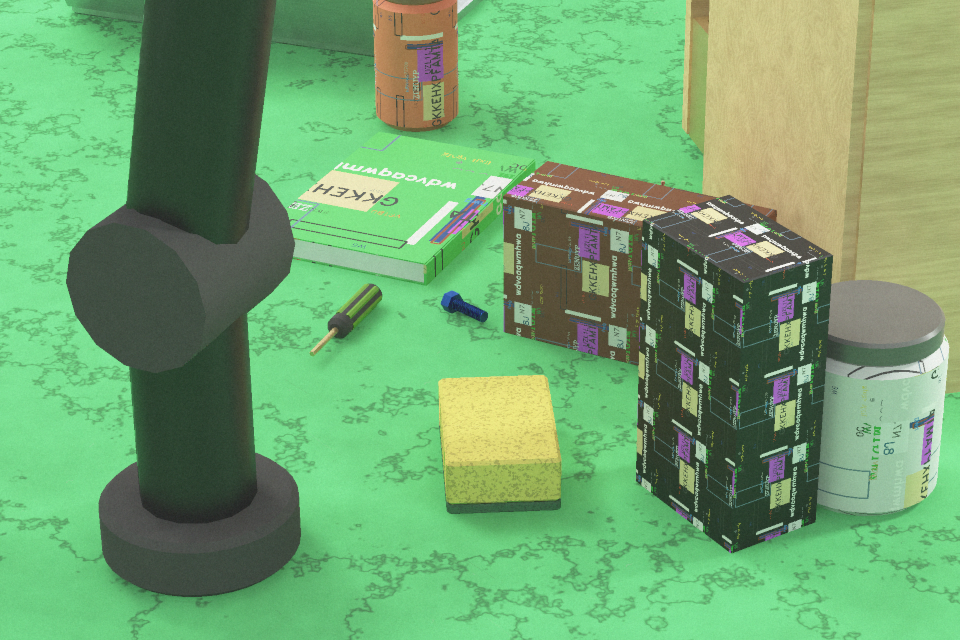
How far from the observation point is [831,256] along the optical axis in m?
1.343

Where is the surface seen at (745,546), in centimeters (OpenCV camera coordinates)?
(15.0, 12.8, 139.9)

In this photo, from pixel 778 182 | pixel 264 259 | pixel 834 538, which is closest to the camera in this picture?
pixel 264 259

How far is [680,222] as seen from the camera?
1.379 metres

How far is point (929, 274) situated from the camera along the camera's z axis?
1.512 meters

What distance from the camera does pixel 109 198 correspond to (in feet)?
5.973

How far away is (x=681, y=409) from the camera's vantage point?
1.400m

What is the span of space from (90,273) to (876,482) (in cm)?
46.0

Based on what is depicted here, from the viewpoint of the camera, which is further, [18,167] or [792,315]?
[18,167]

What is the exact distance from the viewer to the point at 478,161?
6.015ft

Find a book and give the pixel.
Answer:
[403, 206]

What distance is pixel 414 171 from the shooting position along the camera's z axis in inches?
71.59

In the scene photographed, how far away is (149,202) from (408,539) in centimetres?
26.4

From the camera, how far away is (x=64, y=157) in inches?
74.27

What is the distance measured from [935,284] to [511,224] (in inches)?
10.69

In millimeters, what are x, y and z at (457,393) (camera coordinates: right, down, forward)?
(-14, 44, 1490)

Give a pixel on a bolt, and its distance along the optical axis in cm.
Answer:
(458, 304), 164.9 cm

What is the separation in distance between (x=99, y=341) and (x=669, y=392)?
12.77 inches

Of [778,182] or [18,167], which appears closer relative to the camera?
[778,182]
